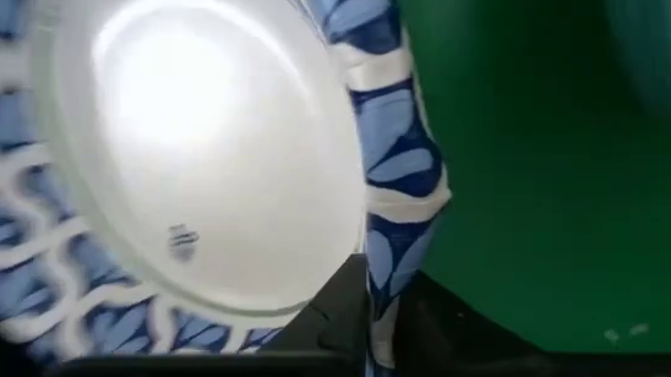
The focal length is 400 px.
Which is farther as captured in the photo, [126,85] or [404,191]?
[126,85]

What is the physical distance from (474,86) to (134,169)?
5.27 inches

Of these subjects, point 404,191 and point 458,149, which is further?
point 458,149

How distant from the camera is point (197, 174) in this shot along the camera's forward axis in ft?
0.51

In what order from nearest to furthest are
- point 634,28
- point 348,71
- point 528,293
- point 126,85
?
point 348,71 < point 634,28 < point 126,85 < point 528,293

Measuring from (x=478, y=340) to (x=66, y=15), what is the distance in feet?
0.54

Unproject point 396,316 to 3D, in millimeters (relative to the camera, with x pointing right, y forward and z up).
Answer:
(12, 81, -26)

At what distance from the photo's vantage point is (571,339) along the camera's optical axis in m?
0.18

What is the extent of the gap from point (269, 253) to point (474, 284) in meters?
0.09

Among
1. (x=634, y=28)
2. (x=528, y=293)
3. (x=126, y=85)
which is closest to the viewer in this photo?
(x=634, y=28)

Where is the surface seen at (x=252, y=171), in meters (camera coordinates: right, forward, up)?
(-0.031, 0.151, 0.006)

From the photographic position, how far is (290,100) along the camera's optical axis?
0.453 feet

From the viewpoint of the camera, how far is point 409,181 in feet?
0.24

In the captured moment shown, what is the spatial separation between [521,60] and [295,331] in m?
0.12

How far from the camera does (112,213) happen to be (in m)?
0.17

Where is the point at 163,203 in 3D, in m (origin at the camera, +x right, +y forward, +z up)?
(-0.070, 0.162, -0.006)

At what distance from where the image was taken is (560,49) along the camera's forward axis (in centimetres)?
13.2

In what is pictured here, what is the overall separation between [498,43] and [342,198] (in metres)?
0.07

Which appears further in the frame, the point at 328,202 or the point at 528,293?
the point at 528,293

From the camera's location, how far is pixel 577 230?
0.16m

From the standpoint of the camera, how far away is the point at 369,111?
0.07 meters

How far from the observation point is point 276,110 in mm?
141

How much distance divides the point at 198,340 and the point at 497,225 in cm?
12.8
